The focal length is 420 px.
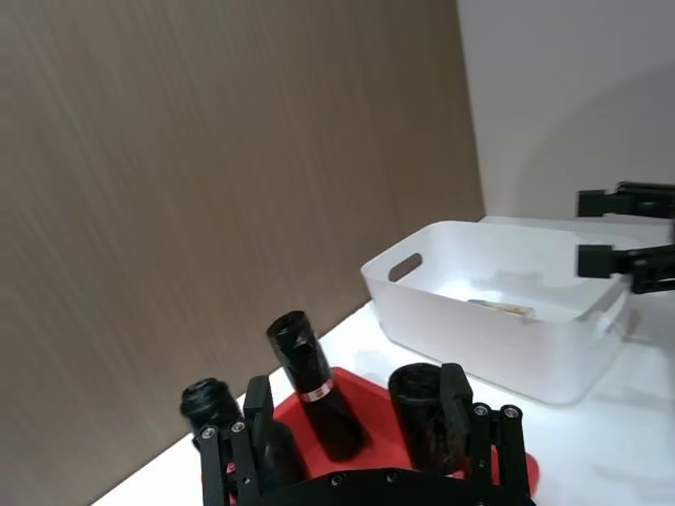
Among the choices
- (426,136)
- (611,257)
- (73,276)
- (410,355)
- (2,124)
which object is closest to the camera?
(611,257)

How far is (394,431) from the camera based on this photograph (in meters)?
0.420

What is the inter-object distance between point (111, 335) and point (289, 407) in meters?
0.219

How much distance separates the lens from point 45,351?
424 mm

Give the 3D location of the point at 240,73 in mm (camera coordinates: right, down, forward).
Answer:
(-125, -222, 527)

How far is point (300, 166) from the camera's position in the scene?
0.604 m

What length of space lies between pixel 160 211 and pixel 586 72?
0.685 metres

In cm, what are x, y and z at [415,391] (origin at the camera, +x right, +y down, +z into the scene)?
(5.0, 9.5, 27.3)

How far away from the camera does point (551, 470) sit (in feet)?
1.225

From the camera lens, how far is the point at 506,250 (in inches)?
24.01

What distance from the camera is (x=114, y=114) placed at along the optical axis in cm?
44.0

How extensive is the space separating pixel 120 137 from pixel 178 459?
38.3 cm

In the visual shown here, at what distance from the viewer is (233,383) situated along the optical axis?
573 millimetres

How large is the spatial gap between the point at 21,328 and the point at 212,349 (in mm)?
210

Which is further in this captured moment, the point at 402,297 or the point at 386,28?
the point at 386,28

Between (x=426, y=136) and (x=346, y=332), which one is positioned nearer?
(x=346, y=332)

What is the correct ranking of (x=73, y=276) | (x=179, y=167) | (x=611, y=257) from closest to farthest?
1. (x=611, y=257)
2. (x=73, y=276)
3. (x=179, y=167)

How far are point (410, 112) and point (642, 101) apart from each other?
1.172 ft

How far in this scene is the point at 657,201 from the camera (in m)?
0.267

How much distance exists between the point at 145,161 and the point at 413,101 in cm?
47.4

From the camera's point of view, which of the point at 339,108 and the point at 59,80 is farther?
the point at 339,108

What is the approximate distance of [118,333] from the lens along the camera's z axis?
468 millimetres

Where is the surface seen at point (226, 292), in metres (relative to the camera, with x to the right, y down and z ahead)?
(-0.149, 0.059, 0.550)
